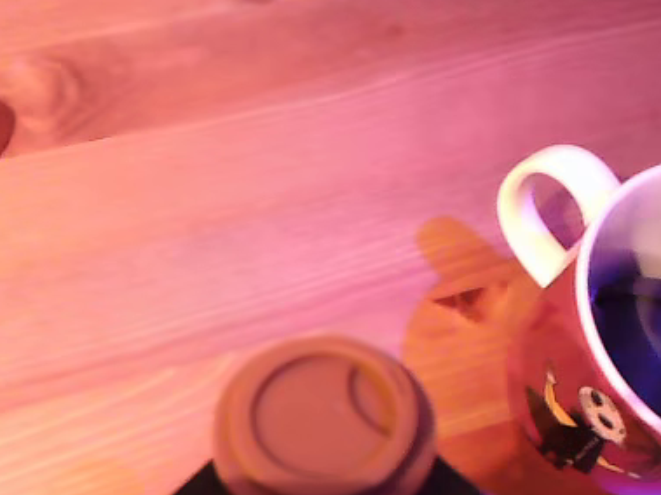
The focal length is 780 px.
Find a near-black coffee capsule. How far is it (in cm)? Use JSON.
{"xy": [653, 335], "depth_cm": 23.6}
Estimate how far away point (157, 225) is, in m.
0.280
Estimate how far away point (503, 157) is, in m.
0.299
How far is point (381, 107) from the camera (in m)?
0.305
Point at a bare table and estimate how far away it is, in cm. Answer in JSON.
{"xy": [163, 204], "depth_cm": 28.4}
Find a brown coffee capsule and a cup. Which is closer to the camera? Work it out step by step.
Brown coffee capsule: at (327, 431), depth ≈ 10.4 cm
Cup: at (599, 396), depth ≈ 19.3 cm
Depths: 10.4 < 19.3
Closer: brown coffee capsule
